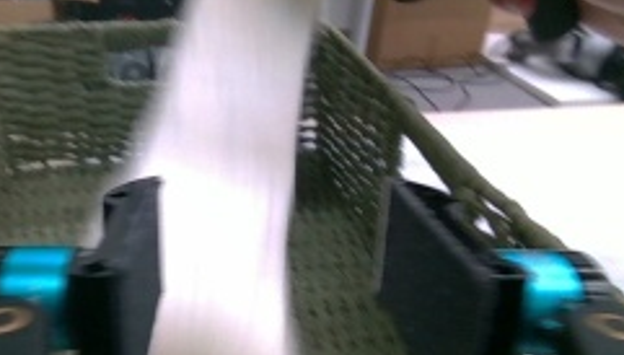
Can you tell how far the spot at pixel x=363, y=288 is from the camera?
35.8 centimeters
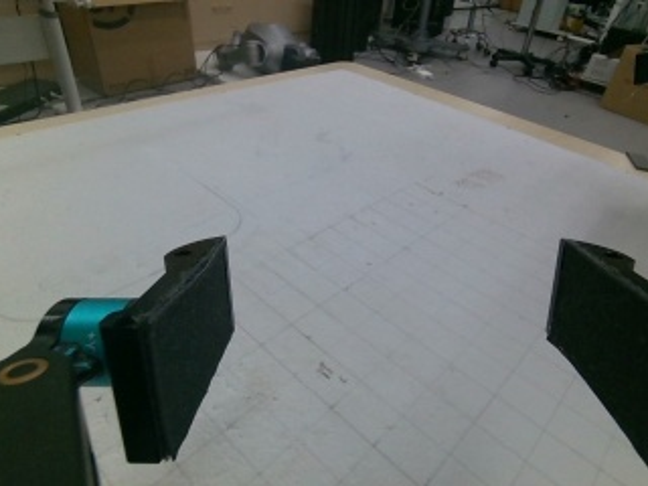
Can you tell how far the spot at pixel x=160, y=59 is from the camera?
235.6 centimeters
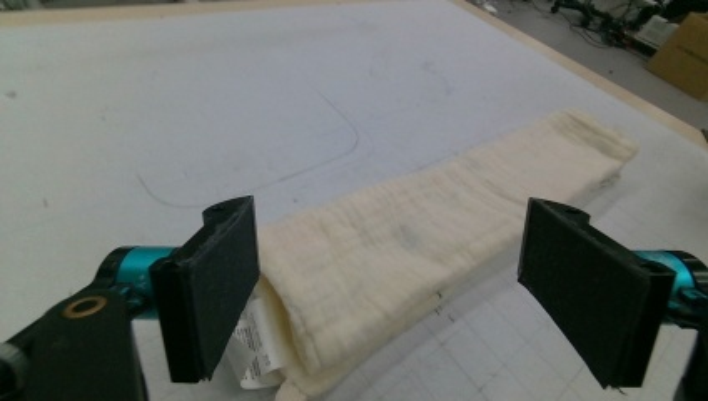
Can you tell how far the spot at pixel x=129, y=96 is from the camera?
24.8 centimeters
